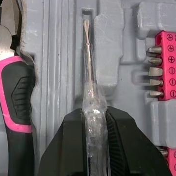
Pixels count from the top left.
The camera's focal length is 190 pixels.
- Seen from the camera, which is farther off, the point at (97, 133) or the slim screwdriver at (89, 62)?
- The slim screwdriver at (89, 62).
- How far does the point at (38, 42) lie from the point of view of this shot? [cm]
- Around 12.0 cm.
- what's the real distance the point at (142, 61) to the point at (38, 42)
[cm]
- Around 7.0 cm.
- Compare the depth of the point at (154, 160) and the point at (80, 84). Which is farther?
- The point at (80, 84).
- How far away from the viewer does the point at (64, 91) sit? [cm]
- Around 11.0 cm.
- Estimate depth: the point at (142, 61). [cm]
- Around 13.3 cm.
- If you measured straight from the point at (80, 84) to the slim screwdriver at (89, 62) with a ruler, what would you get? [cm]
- Around 1.5 cm.
